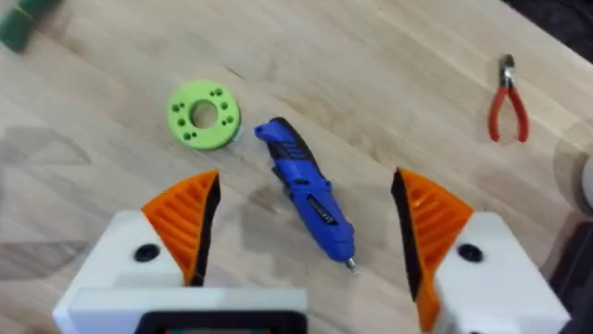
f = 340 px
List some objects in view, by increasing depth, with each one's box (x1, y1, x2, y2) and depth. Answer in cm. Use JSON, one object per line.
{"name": "blue electric screwdriver", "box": [255, 117, 356, 272], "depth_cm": 42.0}
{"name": "green object", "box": [168, 81, 241, 150], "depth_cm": 43.2}
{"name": "red handled pliers", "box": [488, 55, 529, 142], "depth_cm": 50.3}

